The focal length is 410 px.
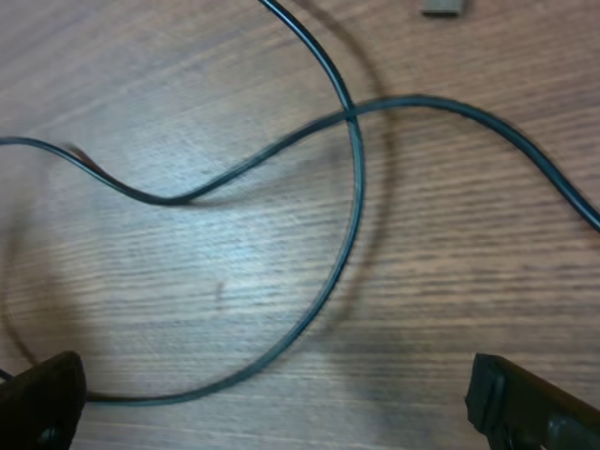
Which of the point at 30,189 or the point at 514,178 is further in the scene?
the point at 30,189

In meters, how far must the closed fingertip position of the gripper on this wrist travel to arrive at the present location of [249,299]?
0.06

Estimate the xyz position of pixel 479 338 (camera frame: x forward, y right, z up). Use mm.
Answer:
(126, 55, -35)

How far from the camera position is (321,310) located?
0.476 feet

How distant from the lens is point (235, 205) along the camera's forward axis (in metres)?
0.16

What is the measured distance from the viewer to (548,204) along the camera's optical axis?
120 mm

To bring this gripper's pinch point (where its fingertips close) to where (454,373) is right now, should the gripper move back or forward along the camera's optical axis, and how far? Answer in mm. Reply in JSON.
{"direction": "forward", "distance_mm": 33}

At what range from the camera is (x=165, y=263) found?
0.565 feet

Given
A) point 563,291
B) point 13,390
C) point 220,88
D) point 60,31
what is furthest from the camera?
point 60,31

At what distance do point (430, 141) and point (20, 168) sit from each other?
0.21m

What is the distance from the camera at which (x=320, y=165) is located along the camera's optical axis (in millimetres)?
147

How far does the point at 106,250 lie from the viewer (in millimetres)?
186

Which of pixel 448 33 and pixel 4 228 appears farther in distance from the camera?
pixel 4 228

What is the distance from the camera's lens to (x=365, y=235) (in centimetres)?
14.0

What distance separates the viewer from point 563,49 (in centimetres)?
12.0

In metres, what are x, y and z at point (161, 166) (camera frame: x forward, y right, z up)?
(0.175, -0.061, 0.025)

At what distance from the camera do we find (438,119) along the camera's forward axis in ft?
0.43

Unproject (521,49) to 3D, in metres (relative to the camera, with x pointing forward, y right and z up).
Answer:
(0.124, 0.067, 0.053)

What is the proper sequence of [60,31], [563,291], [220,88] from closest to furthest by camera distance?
[563,291]
[220,88]
[60,31]

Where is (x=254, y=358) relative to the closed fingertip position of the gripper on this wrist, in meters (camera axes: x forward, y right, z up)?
(0.060, -0.014, -0.016)

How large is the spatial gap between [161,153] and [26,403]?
12.3cm

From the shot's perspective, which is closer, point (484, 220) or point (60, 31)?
point (484, 220)

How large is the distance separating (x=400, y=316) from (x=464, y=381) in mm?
27

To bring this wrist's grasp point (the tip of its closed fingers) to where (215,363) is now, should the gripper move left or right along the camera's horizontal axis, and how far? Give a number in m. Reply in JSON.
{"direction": "left", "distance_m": 0.030}

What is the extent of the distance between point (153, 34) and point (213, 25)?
3.3 cm

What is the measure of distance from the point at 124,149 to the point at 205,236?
6.1 cm

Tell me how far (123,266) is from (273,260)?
0.250 feet
